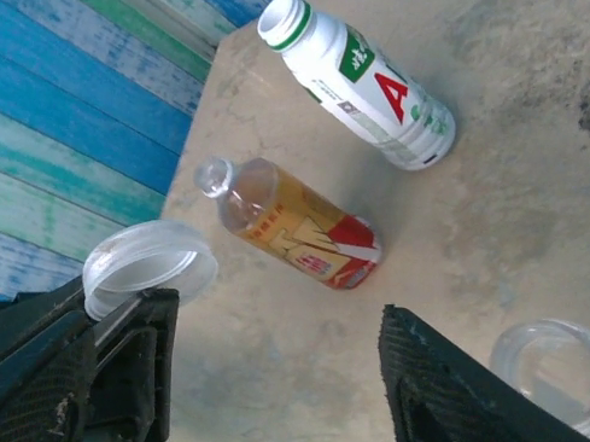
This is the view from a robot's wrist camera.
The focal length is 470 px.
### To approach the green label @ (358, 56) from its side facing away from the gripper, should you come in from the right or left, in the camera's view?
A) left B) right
B

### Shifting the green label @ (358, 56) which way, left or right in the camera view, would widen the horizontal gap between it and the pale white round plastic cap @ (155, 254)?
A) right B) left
A

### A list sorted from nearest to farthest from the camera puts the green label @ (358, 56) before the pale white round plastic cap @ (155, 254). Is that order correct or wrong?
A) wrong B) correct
A

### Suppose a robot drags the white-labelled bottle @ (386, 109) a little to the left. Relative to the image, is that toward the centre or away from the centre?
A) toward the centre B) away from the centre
A

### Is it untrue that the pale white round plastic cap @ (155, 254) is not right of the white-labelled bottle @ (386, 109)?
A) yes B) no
B

